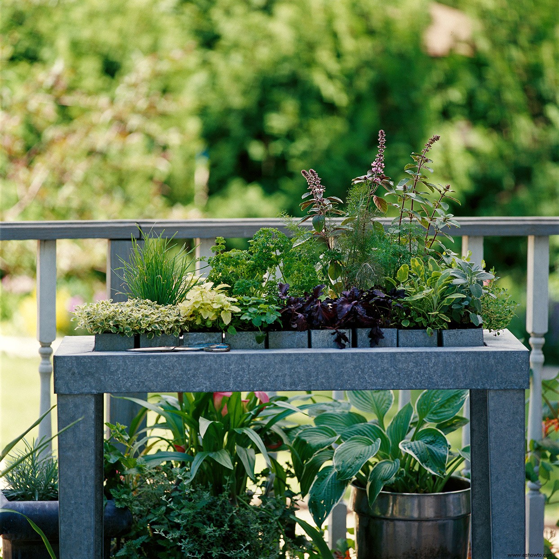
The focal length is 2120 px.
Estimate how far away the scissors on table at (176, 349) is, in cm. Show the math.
Edges: (128, 349), (230, 349)
Actual size ~ 21.3 cm
Size in the image = 230 - 128 = 102 px
Distance from the camera = focal length * actual size / size in the image = 2120 * 21.3 / 102 = 442.7 cm
